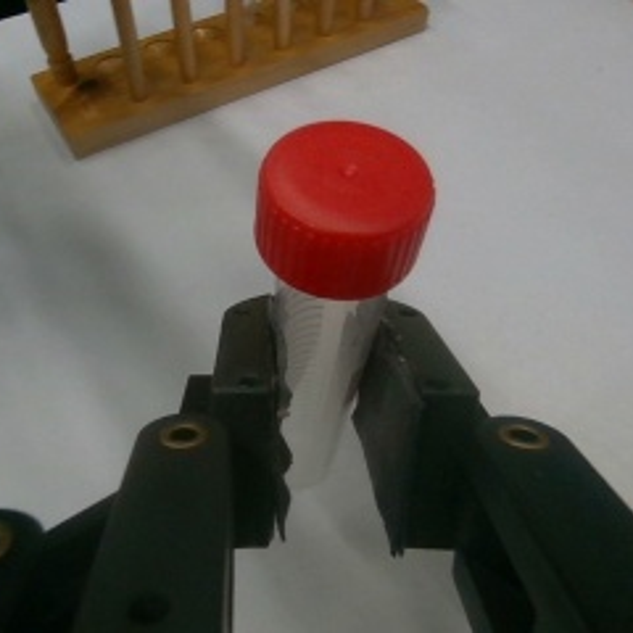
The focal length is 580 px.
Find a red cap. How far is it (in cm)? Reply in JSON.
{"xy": [346, 185], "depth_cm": 5.3}
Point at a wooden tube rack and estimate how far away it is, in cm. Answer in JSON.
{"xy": [114, 96], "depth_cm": 31.3}
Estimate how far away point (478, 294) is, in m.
0.246
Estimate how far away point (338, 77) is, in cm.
34.1
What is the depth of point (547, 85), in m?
0.331
